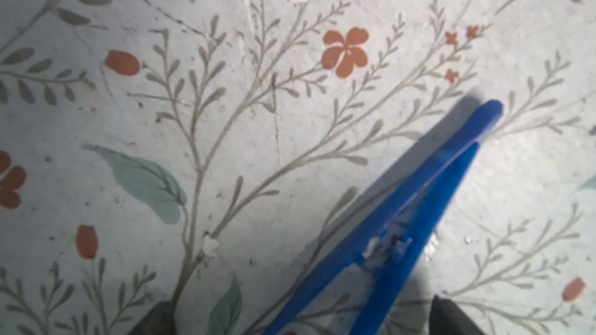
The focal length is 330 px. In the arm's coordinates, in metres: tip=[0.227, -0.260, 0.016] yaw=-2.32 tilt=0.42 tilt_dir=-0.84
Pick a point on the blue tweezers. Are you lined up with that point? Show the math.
Blue tweezers: pixel (422, 215)
Spot straight below the gripper: (300, 320)
Offset right in the picture ≈ 0.035 m
Offset up in the picture ≈ 0.028 m
Picture right, in the arm's axes = (cos(yaw), sin(yaw)) = (cos(-2.32), sin(-2.32)) = (-0.681, -0.732)
Picture up, in the arm's axes = (-sin(yaw), cos(yaw)) = (0.732, -0.681)
Move = offset right × picture right + offset up × picture up = 0.035 × (-0.681, -0.732) + 0.028 × (0.732, -0.681) = (-0.003, -0.045) m
Goal = tip + move = (0.227, -0.260) + (-0.003, -0.045) = (0.224, -0.305) m
Length of the move = √((-0.003)² + (-0.045)²) = 0.045 m
Lined up (within 0.02 m)? 0.045 ≥ 0.02, so no
